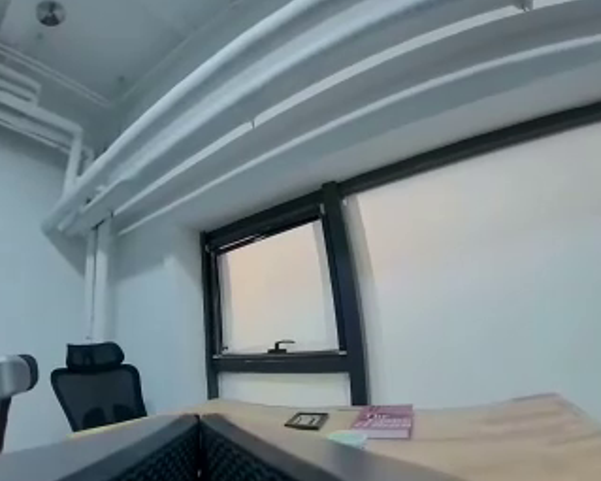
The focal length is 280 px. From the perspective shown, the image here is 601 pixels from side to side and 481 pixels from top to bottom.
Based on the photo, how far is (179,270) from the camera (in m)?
1.655

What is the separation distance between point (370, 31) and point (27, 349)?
273.6cm

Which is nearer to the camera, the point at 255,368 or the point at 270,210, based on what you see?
the point at 255,368

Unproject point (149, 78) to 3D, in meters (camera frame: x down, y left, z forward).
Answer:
(-1.395, 1.141, 1.976)

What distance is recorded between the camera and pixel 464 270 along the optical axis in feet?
4.296

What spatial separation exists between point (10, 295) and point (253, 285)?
182.9 cm

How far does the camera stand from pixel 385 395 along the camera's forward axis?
4.269 ft

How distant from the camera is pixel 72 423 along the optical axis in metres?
0.828

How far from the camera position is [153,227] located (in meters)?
1.814

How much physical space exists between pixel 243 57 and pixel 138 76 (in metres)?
1.841

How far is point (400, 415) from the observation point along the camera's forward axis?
0.789 m

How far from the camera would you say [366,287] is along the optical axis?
1.479 m

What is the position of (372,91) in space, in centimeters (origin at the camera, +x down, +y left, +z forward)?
(-67.5, -35.4, 130.2)

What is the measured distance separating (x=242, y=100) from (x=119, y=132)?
166.0 cm

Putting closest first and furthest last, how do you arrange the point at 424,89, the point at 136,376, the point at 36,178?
the point at 424,89 < the point at 136,376 < the point at 36,178

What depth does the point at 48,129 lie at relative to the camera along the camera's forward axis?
1.636 m

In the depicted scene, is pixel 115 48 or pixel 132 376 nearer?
pixel 132 376

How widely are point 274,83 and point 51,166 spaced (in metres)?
2.234

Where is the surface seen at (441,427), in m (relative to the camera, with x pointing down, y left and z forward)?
(0.498, -0.432, 0.720)

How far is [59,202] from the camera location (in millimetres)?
1514

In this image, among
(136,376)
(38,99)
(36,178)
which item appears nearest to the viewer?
(136,376)

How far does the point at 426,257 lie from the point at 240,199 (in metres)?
1.013

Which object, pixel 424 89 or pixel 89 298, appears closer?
pixel 424 89
